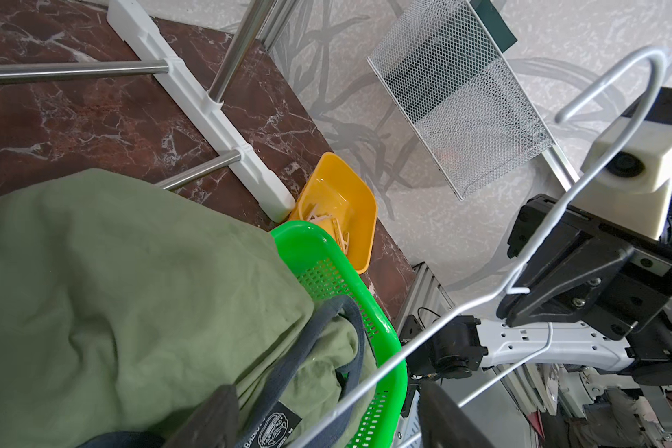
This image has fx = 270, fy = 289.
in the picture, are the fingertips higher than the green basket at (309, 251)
No.

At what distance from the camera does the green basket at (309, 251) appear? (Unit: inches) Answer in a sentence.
The green basket at (309, 251) lies at roughly 15.7 inches from the camera.

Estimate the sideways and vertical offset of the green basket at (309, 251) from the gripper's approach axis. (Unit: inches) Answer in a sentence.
To line the gripper up with the green basket at (309, 251) in its own frame, it should move 1.0 inches to the left and 4.0 inches down.

